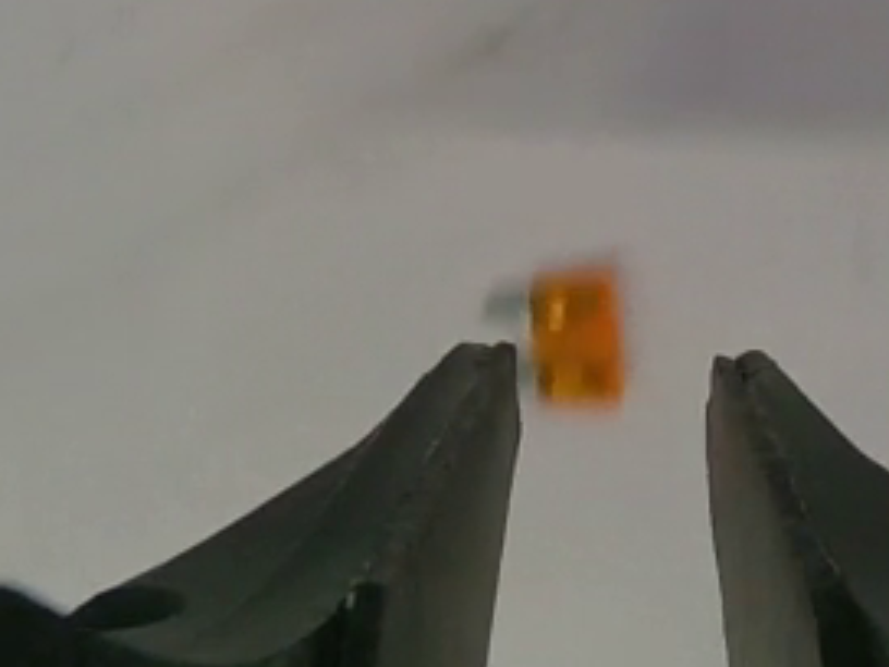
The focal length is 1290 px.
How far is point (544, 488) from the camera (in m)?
0.19
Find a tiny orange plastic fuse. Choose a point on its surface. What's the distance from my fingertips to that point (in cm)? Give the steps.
Where the fingertips would meet: at (584, 377), depth ~ 14.9 cm
Tiny orange plastic fuse: at (576, 328), depth ~ 18.1 cm
Forward = object depth - fingertip depth = 18.1 - 14.9 = 3.2 cm
Right of the fingertips ~ -0.2 cm
Down from the fingertips ~ -0.3 cm
Total distance = sqrt(forward**2 + right**2 + down**2) = sqrt(3.2**2 + (-0.2)**2 + (-0.3)**2) = 3.2 cm
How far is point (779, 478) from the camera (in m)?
0.10
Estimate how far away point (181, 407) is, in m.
0.18
